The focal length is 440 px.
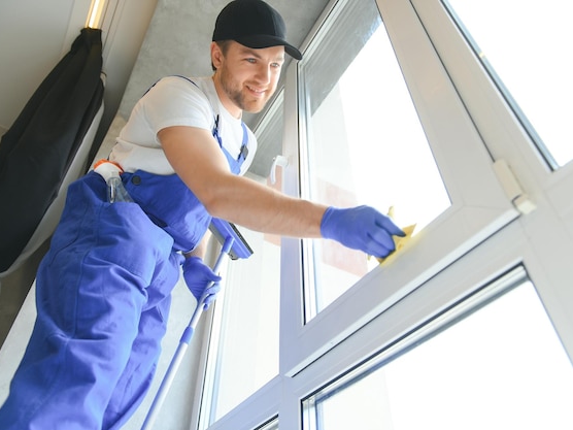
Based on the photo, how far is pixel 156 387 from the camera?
1.87 meters

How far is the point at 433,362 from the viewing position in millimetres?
866

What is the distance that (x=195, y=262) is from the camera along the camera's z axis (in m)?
1.71

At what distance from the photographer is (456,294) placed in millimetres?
789

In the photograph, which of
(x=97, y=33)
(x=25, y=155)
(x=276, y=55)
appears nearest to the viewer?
(x=276, y=55)

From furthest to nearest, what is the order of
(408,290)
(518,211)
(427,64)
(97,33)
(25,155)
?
(97,33), (25,155), (427,64), (408,290), (518,211)

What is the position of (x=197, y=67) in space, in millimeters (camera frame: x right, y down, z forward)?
(-488, -809, 2437)

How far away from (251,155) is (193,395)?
1.07 meters

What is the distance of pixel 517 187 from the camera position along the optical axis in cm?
73

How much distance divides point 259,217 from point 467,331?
47cm

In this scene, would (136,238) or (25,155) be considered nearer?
(136,238)

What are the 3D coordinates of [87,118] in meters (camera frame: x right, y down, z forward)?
(-1.07, -0.52, 2.39)

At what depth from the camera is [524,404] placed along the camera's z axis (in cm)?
68

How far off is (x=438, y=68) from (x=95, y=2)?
2.17m

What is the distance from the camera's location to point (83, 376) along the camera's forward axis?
2.91ft

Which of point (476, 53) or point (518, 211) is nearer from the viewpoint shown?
point (518, 211)

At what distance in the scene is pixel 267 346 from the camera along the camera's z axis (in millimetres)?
1707

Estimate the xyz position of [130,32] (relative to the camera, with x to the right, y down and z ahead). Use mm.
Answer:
(-897, -1049, 2564)

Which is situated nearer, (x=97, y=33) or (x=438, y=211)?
(x=438, y=211)

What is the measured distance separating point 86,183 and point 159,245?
0.31 metres

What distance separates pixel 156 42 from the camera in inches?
91.1

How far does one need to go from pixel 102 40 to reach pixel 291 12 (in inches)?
46.4

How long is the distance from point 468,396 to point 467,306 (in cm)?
16
